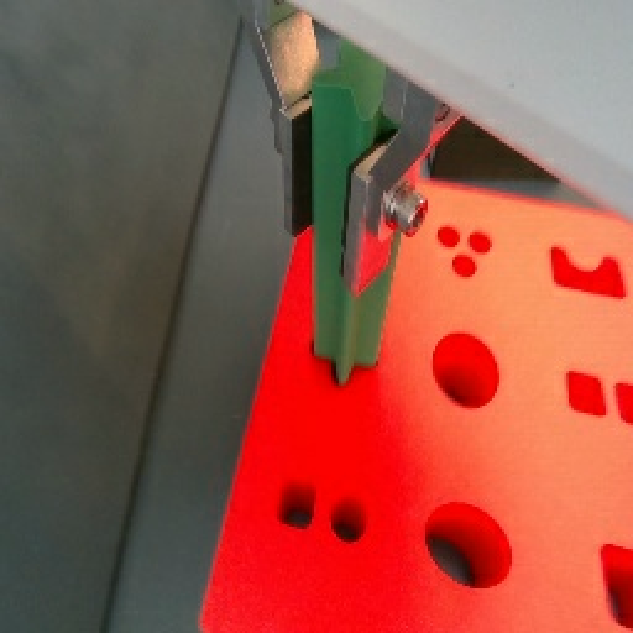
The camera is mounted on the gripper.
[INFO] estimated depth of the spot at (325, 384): 20.4 cm
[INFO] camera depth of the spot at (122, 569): 21.1 cm
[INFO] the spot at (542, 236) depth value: 24.8 cm
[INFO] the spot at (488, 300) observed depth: 22.6 cm
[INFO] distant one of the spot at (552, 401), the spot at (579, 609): The spot at (552, 401)
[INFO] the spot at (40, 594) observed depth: 17.8 cm
